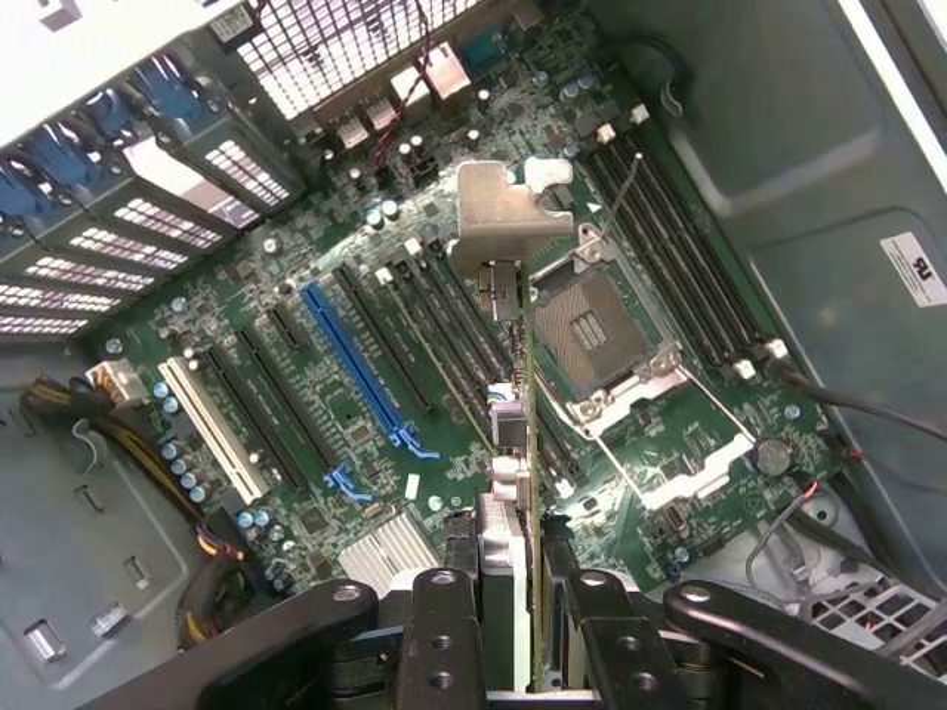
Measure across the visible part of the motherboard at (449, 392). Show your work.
Actual size ≈ 30.4 cm
Edges: (243, 530), (710, 219)
Size in the image = √((710 − 243)² + (530 − 219)²) = 561 px
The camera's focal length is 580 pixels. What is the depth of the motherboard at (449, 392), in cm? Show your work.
Depth = focal length × actual size ÷ size in the image = 580 × 30.4 ÷ 561 = 31.4 cm
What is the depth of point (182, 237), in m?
0.272
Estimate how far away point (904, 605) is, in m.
0.302
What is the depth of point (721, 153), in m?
0.286
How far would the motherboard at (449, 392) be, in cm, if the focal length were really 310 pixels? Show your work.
Depth = focal length × actual size ÷ size in the image = 310 × 30.4 ÷ 561 = 16.8 cm
